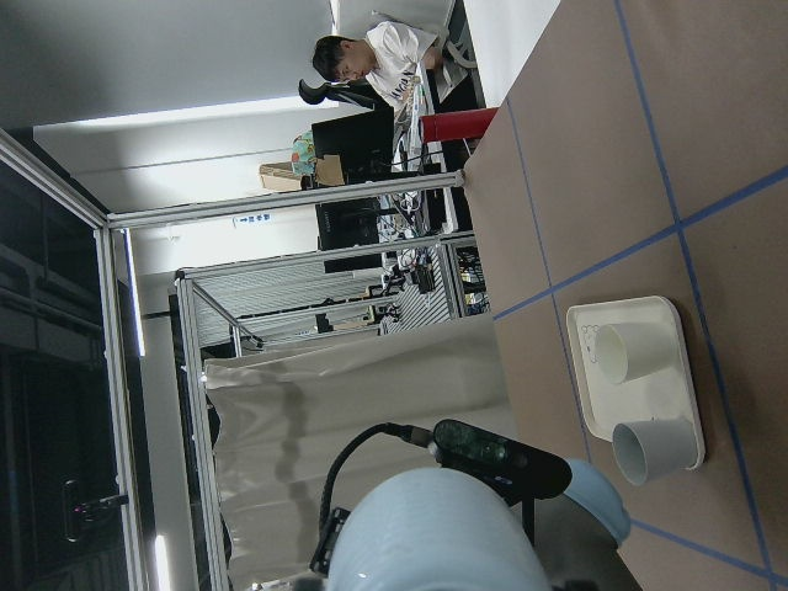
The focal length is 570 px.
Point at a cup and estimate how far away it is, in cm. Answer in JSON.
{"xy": [649, 448], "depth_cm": 68.1}
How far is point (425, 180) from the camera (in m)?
1.488
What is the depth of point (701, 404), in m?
0.687
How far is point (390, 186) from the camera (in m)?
1.473
